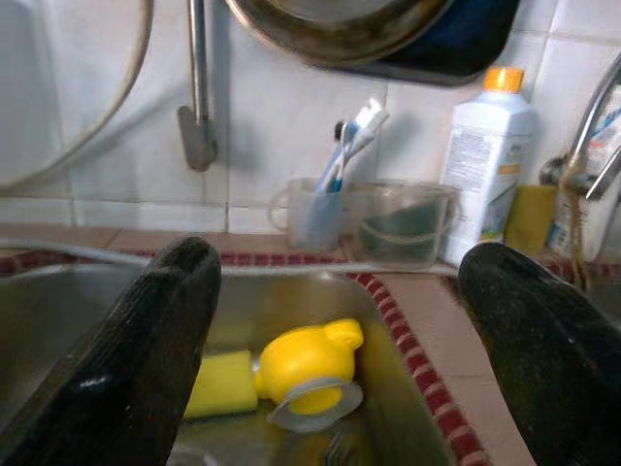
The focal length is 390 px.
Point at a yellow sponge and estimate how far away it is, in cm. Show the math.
Pixel: (223, 390)
Opposite edges: (212, 355), (222, 414)
Apparent size = √((222 − 212)² + (414 − 355)²) = 60 px
Actual size ≈ 6.6 cm
Distance = focal length × actual size / apparent size = 390 × 6.6 / 60 = 42.9 cm
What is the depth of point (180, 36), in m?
0.410
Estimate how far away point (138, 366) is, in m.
0.060
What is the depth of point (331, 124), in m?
0.472
